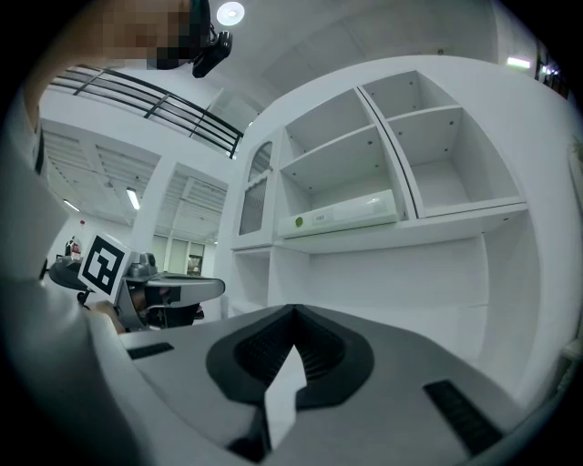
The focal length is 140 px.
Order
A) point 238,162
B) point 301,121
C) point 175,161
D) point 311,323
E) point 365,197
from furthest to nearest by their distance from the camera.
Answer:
point 238,162 → point 175,161 → point 301,121 → point 365,197 → point 311,323

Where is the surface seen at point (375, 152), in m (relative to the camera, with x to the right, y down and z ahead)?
(0.290, -0.287, 0.401)

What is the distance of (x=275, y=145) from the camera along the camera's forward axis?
594 mm

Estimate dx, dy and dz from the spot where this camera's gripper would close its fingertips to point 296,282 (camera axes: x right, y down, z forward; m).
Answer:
(0.019, 0.138, 0.415)

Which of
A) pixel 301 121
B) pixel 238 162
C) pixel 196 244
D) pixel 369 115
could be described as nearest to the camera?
pixel 369 115

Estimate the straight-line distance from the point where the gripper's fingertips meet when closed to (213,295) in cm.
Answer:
10.5

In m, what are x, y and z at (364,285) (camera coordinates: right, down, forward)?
(0.261, 0.188, 0.453)

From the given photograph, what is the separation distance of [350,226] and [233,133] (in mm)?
2908

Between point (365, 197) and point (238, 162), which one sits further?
point (238, 162)

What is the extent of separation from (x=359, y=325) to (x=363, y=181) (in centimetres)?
60.6

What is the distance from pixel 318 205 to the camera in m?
0.67

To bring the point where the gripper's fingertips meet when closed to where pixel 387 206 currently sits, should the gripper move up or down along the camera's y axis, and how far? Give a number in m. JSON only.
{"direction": "up", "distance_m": 0.107}

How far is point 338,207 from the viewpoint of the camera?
305 millimetres

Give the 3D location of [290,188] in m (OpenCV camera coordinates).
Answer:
(-0.014, -0.194, 0.575)

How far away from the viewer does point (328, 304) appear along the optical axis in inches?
20.43

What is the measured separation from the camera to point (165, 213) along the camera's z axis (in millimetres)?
2789

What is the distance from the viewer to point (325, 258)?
1.890ft

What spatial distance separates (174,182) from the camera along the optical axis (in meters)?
1.80

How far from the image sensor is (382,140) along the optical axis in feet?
1.00

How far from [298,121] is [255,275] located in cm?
82.0

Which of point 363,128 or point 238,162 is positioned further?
point 238,162

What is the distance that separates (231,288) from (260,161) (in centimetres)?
65.5

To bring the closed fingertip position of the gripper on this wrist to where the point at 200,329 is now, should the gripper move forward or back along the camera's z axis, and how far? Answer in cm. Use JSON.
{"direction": "back", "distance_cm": 4.7}

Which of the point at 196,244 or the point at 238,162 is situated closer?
the point at 238,162

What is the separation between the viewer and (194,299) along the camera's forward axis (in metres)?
0.13

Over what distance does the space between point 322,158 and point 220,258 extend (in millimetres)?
1338

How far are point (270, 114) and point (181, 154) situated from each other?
1.33 m
